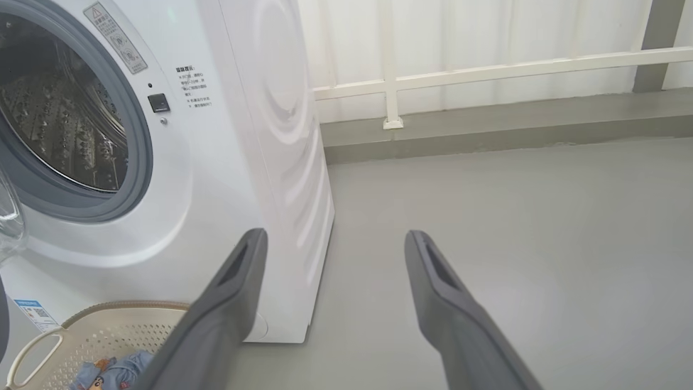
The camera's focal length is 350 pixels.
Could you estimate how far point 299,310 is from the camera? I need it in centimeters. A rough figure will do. Roughly 61 centimeters.
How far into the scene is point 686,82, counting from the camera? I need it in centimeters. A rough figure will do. Close to 126 centimeters.
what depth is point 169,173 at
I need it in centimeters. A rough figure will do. Close to 48 centimeters.
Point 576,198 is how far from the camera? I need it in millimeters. I'd estimate 923 millimeters.
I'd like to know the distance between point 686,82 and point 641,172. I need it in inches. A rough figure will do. It comes to 23 inches.
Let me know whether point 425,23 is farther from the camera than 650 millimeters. yes
